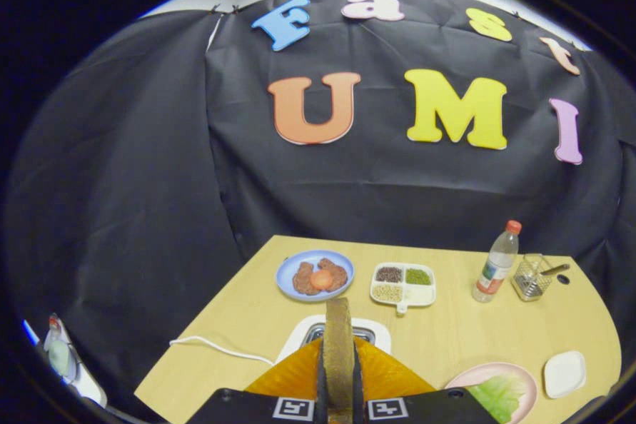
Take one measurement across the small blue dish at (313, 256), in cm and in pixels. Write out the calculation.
True span ≈ 20.7 cm
Opposite edges: (275, 275), (353, 275)
Span in the image = 353 − 275 = 78 px
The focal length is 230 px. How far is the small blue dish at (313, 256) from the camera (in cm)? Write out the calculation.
Depth = focal length × true span / span in the image = 230 × 20.7 / 78 = 61.0 cm
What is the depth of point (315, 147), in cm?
72.4
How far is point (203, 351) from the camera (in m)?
0.34
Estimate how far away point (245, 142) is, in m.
0.69
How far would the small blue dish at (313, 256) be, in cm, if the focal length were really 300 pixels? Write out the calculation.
Depth = focal length × true span / span in the image = 300 × 20.7 / 78 = 79.6 cm
